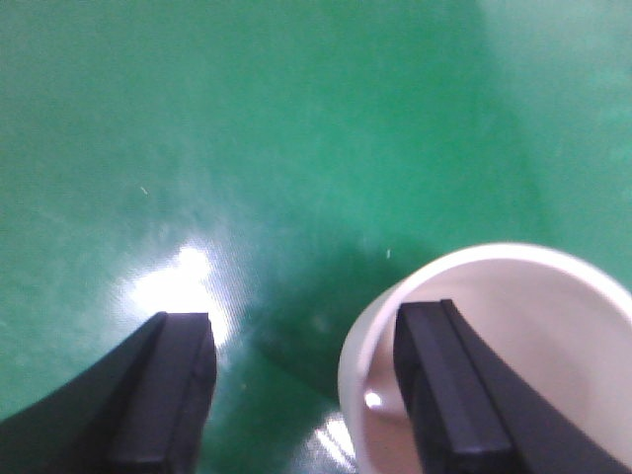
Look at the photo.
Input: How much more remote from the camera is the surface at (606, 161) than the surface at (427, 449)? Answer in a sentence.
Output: Depth-wise, the surface at (606, 161) exceeds the surface at (427, 449) by 6.1 inches.
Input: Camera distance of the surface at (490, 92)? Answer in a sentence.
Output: The camera sees the surface at (490, 92) at a depth of 9.8 inches.
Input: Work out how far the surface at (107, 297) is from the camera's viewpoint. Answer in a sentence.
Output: The surface at (107, 297) appears at a camera distance of 8.6 inches.
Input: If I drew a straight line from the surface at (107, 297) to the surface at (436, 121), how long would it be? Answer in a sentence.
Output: The 3D distance between the surface at (107, 297) and the surface at (436, 121) comes to 7.0 inches.
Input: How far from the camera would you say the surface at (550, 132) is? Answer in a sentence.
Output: The camera sees the surface at (550, 132) at a depth of 9.6 inches.
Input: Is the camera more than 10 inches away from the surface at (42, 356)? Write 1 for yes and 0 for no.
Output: 0
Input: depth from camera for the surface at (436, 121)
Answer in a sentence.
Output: Measured from the camera, the surface at (436, 121) is 9.6 inches away.
